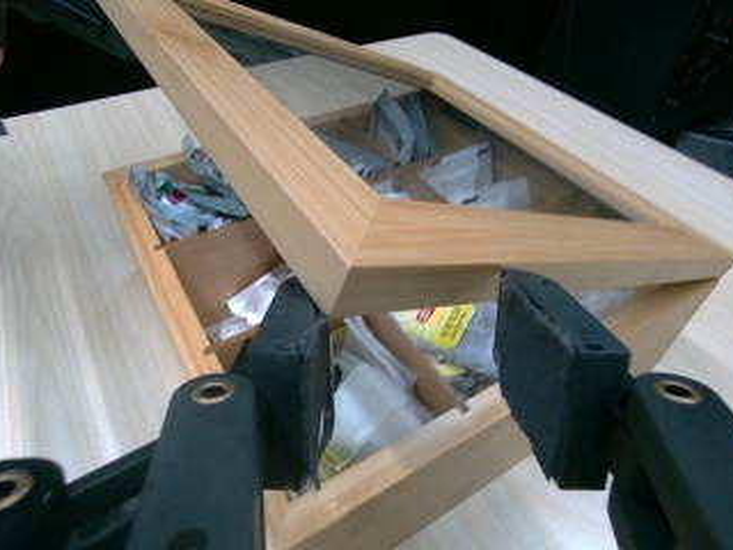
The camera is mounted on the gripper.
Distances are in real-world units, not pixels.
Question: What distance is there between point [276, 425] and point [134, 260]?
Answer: 300 mm

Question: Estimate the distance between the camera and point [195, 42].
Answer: 189 mm

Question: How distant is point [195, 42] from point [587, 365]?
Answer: 184 mm

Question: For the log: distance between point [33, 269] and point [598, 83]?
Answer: 1760 mm

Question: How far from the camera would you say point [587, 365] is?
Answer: 70 mm

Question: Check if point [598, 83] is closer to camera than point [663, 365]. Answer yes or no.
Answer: no

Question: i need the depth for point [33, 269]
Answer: 325 mm

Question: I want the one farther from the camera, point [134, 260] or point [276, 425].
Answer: point [134, 260]

